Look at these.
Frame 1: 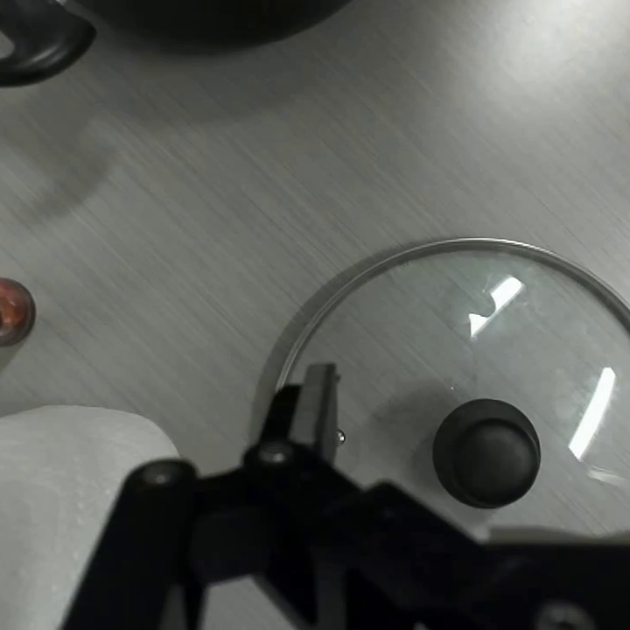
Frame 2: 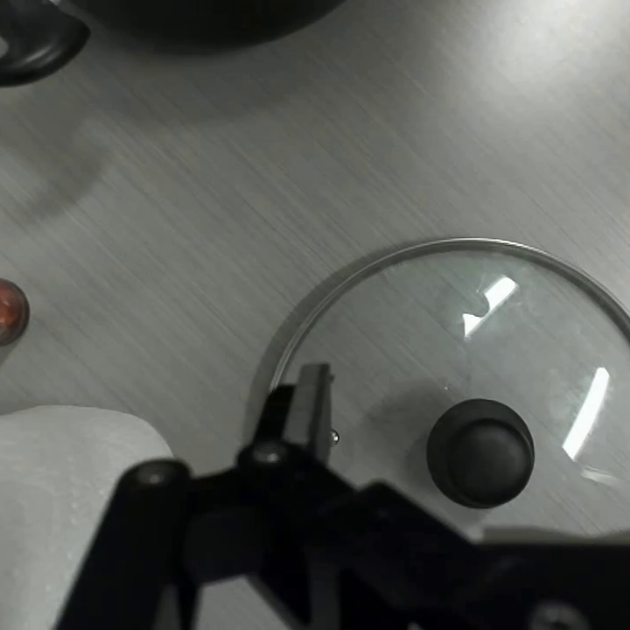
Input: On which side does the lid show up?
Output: right
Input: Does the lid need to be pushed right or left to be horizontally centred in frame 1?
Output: left
